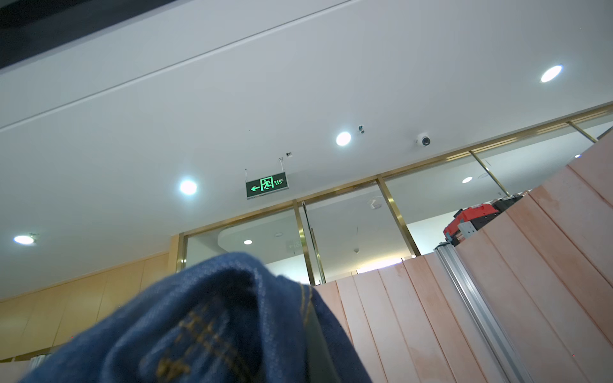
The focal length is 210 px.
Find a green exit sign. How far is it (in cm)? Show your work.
Pixel: (271, 184)
Endpoints: (246, 190), (286, 180)
Apparent span = √((286 - 246)² + (190 - 180)²) = 41 px
True span ≈ 39.5 cm
Depth = focal length × true span / apparent span = 210 × 39.5 / 41 = 202.3 cm
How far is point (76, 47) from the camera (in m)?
1.277
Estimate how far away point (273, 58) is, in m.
1.449
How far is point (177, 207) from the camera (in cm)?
215.0
